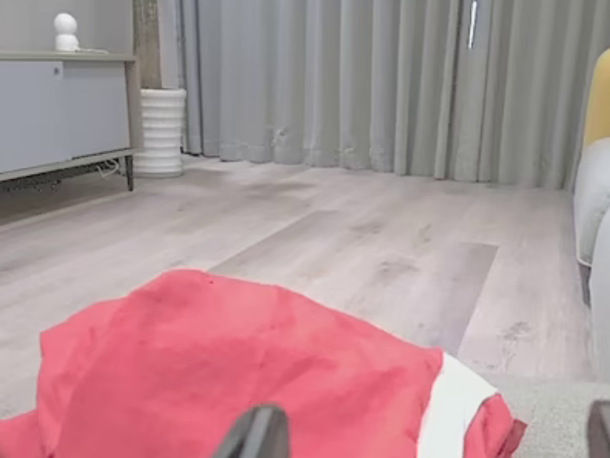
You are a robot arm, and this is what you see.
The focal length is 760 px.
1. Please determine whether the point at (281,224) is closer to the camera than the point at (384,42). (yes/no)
Yes.
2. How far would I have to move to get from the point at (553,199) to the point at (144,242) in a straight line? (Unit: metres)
Roughly 1.80 m.
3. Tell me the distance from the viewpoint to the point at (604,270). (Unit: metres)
Roughly 1.31 m.
